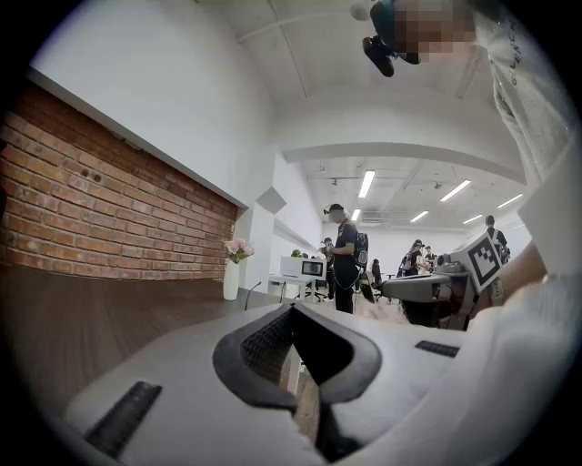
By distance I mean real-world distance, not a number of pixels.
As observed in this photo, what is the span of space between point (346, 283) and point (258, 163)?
5.231ft

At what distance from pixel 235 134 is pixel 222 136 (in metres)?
0.19

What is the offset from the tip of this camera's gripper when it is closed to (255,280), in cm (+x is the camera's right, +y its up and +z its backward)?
(-36.4, -41.4, -116.4)

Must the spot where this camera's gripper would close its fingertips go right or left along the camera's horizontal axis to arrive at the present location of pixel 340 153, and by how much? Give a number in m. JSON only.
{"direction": "right", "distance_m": 0.541}

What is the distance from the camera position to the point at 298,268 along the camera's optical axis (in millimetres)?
1740

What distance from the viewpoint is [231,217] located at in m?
1.23

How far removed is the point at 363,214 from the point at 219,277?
560.2 cm

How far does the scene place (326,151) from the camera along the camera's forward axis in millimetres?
1397

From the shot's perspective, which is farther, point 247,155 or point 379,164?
point 379,164

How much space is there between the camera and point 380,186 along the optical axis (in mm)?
3561

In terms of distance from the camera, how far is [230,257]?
634 millimetres

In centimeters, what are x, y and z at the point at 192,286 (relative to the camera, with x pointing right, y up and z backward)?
(-59.5, -31.7, -67.9)

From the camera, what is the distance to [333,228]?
5.42 meters

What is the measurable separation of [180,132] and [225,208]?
27.95 inches

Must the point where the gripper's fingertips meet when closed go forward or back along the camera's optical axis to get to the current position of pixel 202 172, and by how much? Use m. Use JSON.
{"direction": "forward", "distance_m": 0.645}

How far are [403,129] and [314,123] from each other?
1.04 meters

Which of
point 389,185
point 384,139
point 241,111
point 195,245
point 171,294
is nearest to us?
point 171,294

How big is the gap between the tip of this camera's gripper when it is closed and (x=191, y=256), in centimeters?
102.5

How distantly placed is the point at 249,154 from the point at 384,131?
4.793 ft

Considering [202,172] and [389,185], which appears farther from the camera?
[389,185]

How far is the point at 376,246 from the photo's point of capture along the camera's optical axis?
5.05 metres

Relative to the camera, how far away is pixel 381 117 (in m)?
1.15

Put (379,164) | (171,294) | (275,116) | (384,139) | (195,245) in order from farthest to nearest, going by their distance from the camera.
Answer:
(379,164) > (275,116) > (384,139) > (195,245) > (171,294)

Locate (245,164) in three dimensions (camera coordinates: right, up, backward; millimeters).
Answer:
(-445, 649, -1171)

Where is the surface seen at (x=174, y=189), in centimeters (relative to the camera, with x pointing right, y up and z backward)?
(-75.2, 27.6, -69.1)

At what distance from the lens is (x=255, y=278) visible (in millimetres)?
1274

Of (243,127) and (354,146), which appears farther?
(354,146)
